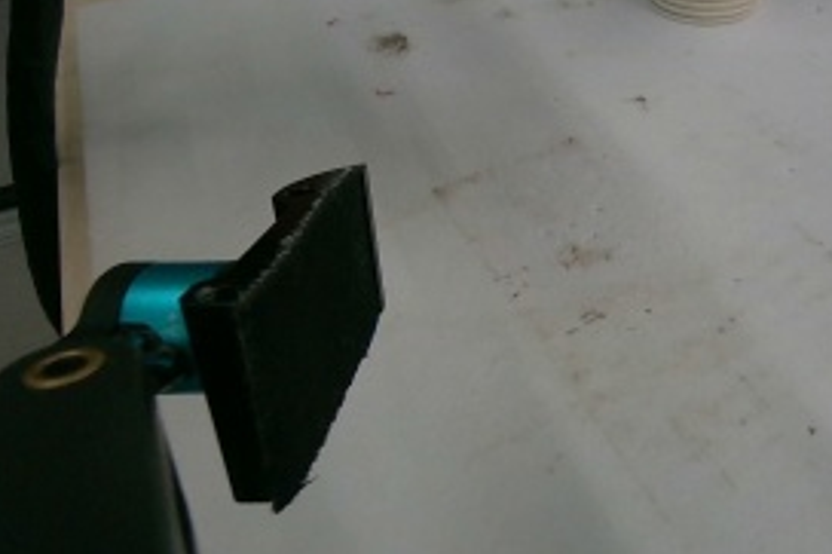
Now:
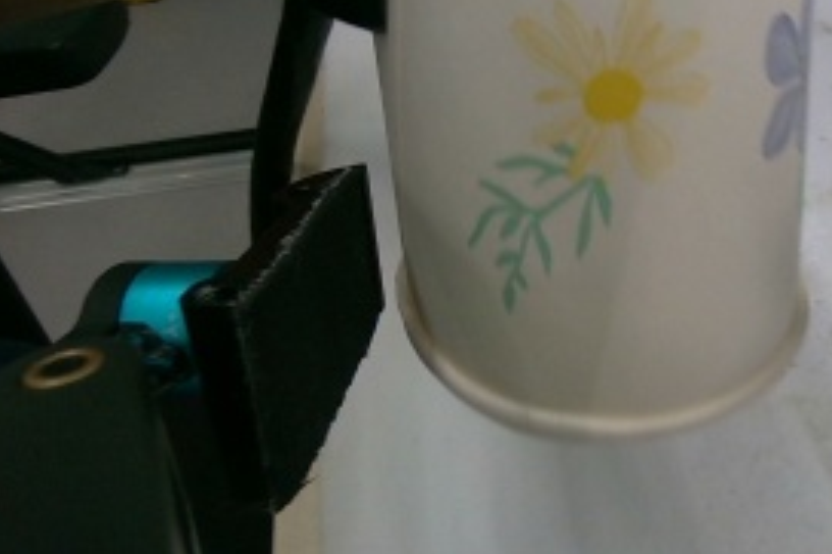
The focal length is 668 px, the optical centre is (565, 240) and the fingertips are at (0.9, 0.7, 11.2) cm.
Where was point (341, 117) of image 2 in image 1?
[99, 107]
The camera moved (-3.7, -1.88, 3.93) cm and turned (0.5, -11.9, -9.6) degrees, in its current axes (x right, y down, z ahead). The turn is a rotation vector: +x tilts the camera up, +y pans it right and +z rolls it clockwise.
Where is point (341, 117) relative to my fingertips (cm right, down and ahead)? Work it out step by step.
Match in image 1: (99, 107)
Lens distortion: too large to triangulate
Estimated depth: about 32.9 cm
Right of the camera = (x - centre x) * depth / focal length = (341 - 565) * 32.9 / 668 = -11.0 cm
Down from the camera = (y - centre y) * depth / focal length = (117 - 240) * 32.9 / 668 = -6.1 cm
From the fingertips = (right, down, depth) - fingertips = (-11.0, -6.1, 32.9) - (0.9, 0.7, 11.2) = (-11.9, -6.8, 21.7) cm
Between the fingers? no
